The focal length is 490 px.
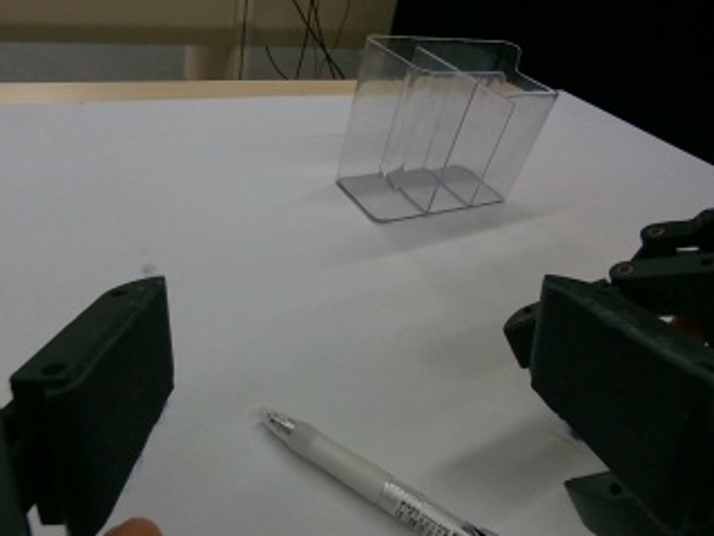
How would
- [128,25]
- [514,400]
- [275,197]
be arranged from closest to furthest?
[514,400]
[275,197]
[128,25]

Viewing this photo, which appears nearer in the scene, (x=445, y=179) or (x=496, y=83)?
(x=496, y=83)

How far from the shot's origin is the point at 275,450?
0.604 ft

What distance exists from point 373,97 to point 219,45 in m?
1.590

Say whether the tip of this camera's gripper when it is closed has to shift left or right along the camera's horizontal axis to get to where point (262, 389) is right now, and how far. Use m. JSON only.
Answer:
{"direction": "left", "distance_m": 0.040}

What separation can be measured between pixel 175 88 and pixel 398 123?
0.297 meters

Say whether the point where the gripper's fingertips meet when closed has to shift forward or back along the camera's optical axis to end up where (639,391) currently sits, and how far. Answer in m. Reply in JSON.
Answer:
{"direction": "back", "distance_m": 0.038}

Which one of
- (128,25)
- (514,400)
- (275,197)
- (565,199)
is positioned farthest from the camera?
(128,25)

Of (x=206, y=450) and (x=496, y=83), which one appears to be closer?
(x=206, y=450)

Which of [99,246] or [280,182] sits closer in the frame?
[99,246]

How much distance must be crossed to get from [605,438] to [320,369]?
0.487ft

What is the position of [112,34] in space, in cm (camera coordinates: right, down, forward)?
(-78.1, -74.7, 147.8)

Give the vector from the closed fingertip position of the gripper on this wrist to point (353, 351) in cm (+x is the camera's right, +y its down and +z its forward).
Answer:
(-0.1, 3.2, 11.9)

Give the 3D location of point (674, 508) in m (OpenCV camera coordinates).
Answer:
(0.045, 0.034, 0.072)

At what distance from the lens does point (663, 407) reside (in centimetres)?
7.2

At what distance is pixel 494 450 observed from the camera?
208 millimetres

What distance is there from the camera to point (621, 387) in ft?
0.259

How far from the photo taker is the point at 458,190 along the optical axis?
0.345 metres

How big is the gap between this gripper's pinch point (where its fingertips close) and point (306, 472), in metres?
0.097

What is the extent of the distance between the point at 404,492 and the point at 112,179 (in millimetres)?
251

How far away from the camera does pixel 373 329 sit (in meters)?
0.248

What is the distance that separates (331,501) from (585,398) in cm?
11.7

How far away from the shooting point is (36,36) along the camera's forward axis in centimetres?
136.7

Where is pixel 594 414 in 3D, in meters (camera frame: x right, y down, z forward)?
(0.040, 0.025, 0.085)

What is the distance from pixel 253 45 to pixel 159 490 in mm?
1758

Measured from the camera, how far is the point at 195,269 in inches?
9.85

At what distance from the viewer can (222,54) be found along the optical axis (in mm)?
1716
